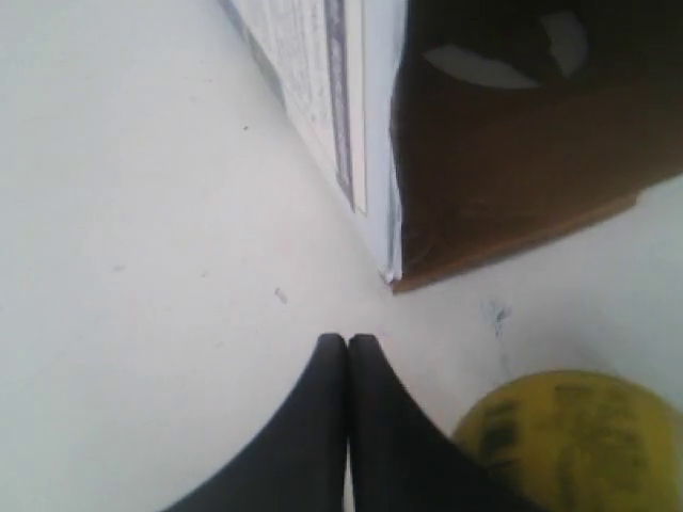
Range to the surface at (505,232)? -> The estimated depth of the surface at (505,232) from the camera is 187mm.
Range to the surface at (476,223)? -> The estimated depth of the surface at (476,223) from the camera is 189mm.
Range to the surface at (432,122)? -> The estimated depth of the surface at (432,122) from the camera is 224mm.
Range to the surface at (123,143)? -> The estimated depth of the surface at (123,143) from the camera is 227mm.
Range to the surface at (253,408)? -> The estimated depth of the surface at (253,408) from the camera is 154mm.
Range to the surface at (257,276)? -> The estimated depth of the surface at (257,276) from the camera is 183mm.
